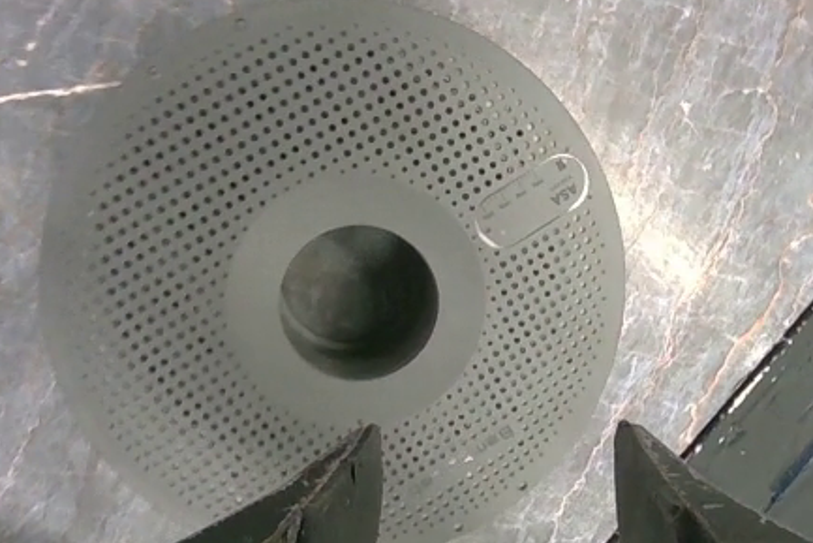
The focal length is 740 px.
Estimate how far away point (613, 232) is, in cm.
27.6
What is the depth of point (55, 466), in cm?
30.4
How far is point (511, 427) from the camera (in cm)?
28.2
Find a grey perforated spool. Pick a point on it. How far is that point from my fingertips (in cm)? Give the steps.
Where the fingertips would meet: at (493, 442), depth: about 14.9 cm
Grey perforated spool: at (303, 119), depth: about 23.7 cm
Ahead = object depth - fingertip depth = 23.7 - 14.9 = 8.8 cm
Right of the fingertips: about -6.3 cm
Down from the fingertips: about -9.3 cm
Total distance = sqrt(ahead^2 + right^2 + down^2) = sqrt(8.8^2 + (-6.3)^2 + (-9.3)^2) = 14.3 cm
